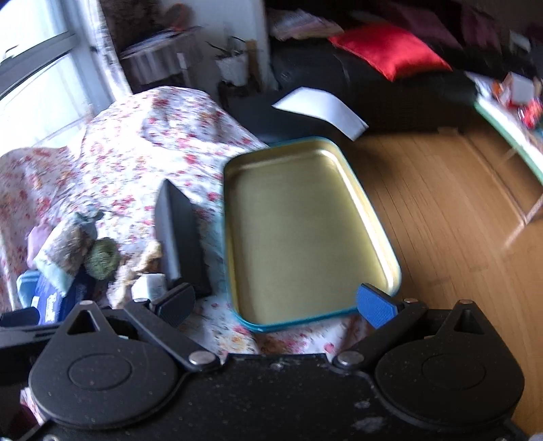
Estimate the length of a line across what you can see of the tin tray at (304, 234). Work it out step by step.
Real size ≈ 20.2 cm
Edges: (225, 251), (375, 213)
Size in pixels = √((375 − 225)² + (251 − 213)²) = 155 px
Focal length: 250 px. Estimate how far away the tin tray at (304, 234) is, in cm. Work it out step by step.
Distance = focal length × real size ÷ size in pixels = 250 × 20.2 ÷ 155 = 32.6 cm
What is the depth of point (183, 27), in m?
0.774
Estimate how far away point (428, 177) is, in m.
0.869
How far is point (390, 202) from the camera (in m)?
0.814
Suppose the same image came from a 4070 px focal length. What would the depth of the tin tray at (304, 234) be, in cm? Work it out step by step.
Distance = focal length × real size ÷ size in pixels = 4070 × 20.2 ÷ 155 = 530.4 cm
